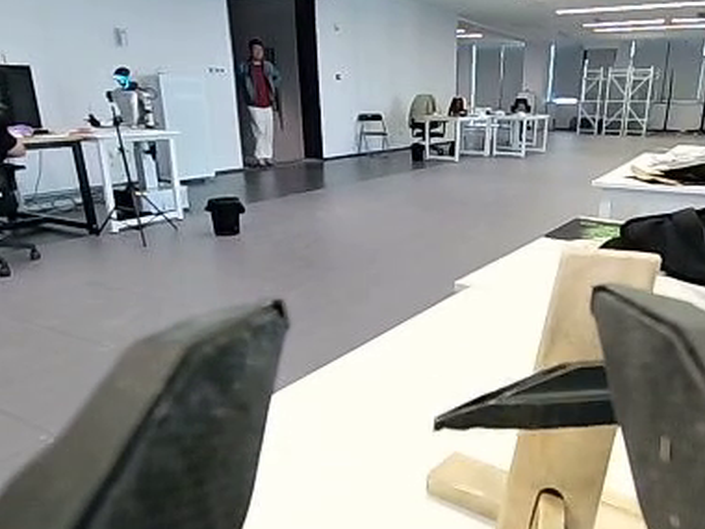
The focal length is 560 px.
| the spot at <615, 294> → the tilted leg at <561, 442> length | 4.2 in. |
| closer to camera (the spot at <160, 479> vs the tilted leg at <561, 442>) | The spot at <160, 479>. |
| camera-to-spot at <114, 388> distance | 2.7 in. |
